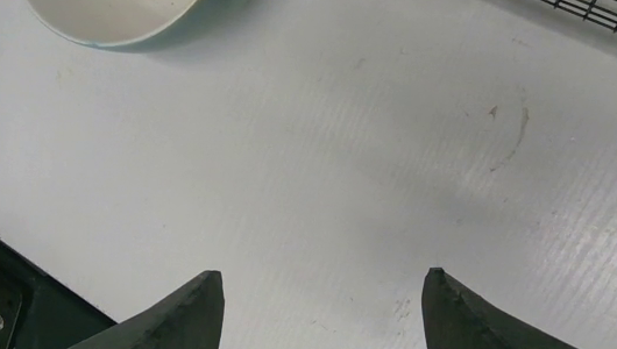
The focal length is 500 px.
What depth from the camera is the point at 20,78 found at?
389 mm

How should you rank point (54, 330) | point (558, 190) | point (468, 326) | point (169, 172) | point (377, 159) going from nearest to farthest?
point (468, 326)
point (558, 190)
point (377, 159)
point (169, 172)
point (54, 330)

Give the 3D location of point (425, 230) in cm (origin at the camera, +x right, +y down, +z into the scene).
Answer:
(6.5, 3.1, 27.4)

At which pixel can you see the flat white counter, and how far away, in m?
[357,157], 0.289 m

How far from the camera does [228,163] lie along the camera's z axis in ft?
1.051

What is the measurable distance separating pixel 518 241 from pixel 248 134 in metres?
0.169

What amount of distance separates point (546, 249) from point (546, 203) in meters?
0.024

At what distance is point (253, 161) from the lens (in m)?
0.314

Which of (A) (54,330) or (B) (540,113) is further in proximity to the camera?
(A) (54,330)

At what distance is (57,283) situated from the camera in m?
0.381

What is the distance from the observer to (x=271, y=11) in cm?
31.1

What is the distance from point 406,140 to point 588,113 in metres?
0.091

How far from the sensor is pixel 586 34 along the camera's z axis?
9.71 inches

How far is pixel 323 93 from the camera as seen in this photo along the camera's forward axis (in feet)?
0.976

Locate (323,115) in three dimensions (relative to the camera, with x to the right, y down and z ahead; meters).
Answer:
(0.009, -0.034, 0.297)

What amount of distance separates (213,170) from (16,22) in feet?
0.662

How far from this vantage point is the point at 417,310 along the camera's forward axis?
0.274m

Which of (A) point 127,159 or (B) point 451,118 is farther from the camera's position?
(A) point 127,159
